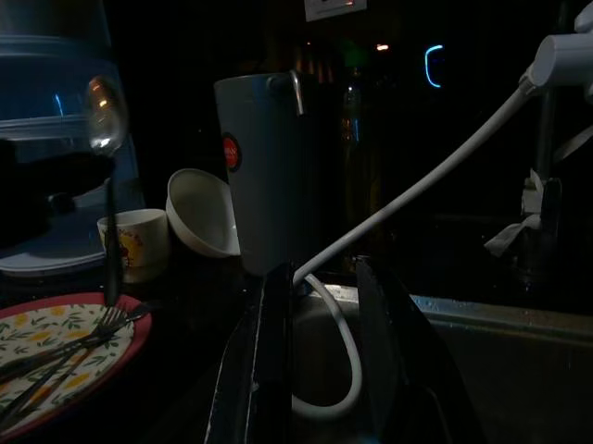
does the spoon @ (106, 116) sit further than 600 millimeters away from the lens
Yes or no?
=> No.
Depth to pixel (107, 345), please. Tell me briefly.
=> Somewhere near 321 millimeters.
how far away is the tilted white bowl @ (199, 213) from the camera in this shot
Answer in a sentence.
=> It's about 555 millimeters away.
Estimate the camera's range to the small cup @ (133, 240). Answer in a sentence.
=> That's 455 millimeters.
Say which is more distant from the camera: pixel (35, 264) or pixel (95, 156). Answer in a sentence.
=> That's pixel (35, 264).
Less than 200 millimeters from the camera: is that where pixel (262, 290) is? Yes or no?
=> Yes.
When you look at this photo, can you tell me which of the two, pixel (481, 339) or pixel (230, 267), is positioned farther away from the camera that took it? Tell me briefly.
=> Pixel (230, 267).
